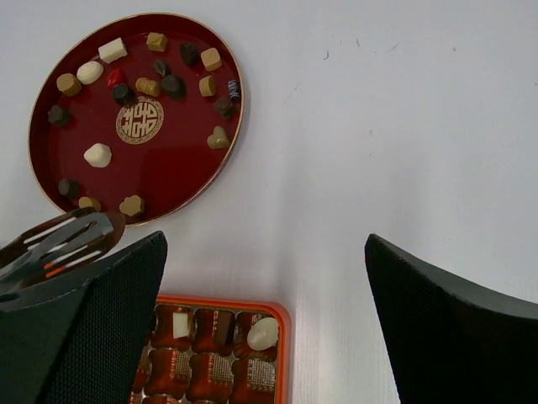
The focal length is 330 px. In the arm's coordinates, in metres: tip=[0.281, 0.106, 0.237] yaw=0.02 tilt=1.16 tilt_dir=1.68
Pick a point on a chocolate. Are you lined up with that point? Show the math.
Chocolate: at (189, 52)
Where the gripper would land if it went straight down: (307, 272)
Error right in the image ≈ -0.149 m
Error up in the image ≈ 0.287 m
Image right, in the arm's axes = (cos(yaw), sin(yaw)) = (cos(0.02), sin(0.02)) = (1.000, 0.020)
Image up, in the arm's axes = (-sin(yaw), cos(yaw)) = (-0.020, 1.000)
Move = error right * image right + error up * image up = -0.149 * (1.000, 0.020) + 0.287 * (-0.020, 1.000) = (-0.155, 0.284) m
New position = tip + move = (0.281, 0.106) + (-0.155, 0.284) = (0.126, 0.390) m
Length of the move = sqrt((-0.155)^2 + 0.284^2) = 0.324 m
Lined up (within 0.02 m)? 0.324 >= 0.02, so no
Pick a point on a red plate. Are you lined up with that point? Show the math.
Red plate: at (166, 170)
Where the gripper would land if it went straight down: (307, 272)
Error right in the image ≈ -0.175 m
Error up in the image ≈ 0.127 m
Image right, in the arm's axes = (cos(yaw), sin(yaw)) = (cos(0.02), sin(0.02)) = (1.000, 0.020)
Image up, in the arm's axes = (-sin(yaw), cos(yaw)) = (-0.020, 1.000)
Move = error right * image right + error up * image up = -0.175 * (1.000, 0.020) + 0.127 * (-0.020, 1.000) = (-0.178, 0.123) m
New position = tip + move = (0.281, 0.106) + (-0.178, 0.123) = (0.103, 0.229) m
Length of the move = sqrt((-0.178)^2 + 0.123^2) = 0.216 m
Lined up (within 0.02 m)? 0.216 >= 0.02, so no
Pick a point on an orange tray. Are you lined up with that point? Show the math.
Orange tray: at (187, 369)
Where the gripper would land if it went straight down: (307, 272)
Error right in the image ≈ -0.125 m
Error up in the image ≈ -0.100 m
Image right, in the arm's axes = (cos(yaw), sin(yaw)) = (cos(0.02), sin(0.02)) = (1.000, 0.020)
Image up, in the arm's axes = (-sin(yaw), cos(yaw)) = (-0.020, 1.000)
Move = error right * image right + error up * image up = -0.125 * (1.000, 0.020) + (-0.100) * (-0.020, 1.000) = (-0.123, -0.103) m
New position = tip + move = (0.281, 0.106) + (-0.123, -0.103) = (0.158, 0.003) m
Length of the move = sqrt((-0.123)^2 + (-0.103)^2) = 0.160 m
Lined up (within 0.02 m)? 0.160 >= 0.02, so no
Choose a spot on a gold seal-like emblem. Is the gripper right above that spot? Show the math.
Gold seal-like emblem: at (139, 122)
Where the gripper would land if it went straight down: (307, 272)
Error right in the image ≈ -0.220 m
Error up in the image ≈ 0.196 m
Image right, in the arm's axes = (cos(yaw), sin(yaw)) = (cos(0.02), sin(0.02)) = (1.000, 0.020)
Image up, in the arm's axes = (-sin(yaw), cos(yaw)) = (-0.020, 1.000)
Move = error right * image right + error up * image up = -0.220 * (1.000, 0.020) + 0.196 * (-0.020, 1.000) = (-0.224, 0.192) m
New position = tip + move = (0.281, 0.106) + (-0.224, 0.192) = (0.057, 0.298) m
Length of the move = sqrt((-0.224)^2 + 0.192^2) = 0.295 m
Lined up (within 0.02 m)? 0.295 >= 0.02, so no
